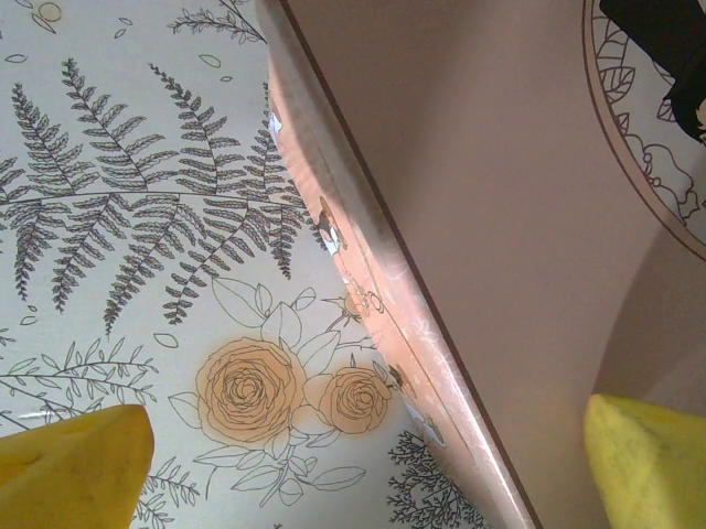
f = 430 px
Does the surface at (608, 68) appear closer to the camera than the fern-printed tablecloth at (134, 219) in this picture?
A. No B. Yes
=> B. Yes
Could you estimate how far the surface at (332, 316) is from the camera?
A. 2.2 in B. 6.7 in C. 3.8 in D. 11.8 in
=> B. 6.7 in
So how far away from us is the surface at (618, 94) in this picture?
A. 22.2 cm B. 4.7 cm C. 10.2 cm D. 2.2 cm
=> C. 10.2 cm
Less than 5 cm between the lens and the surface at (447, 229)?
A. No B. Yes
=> A. No
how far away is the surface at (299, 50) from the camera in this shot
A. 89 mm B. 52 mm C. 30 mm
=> A. 89 mm
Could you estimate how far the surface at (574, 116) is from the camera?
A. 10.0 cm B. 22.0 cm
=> A. 10.0 cm
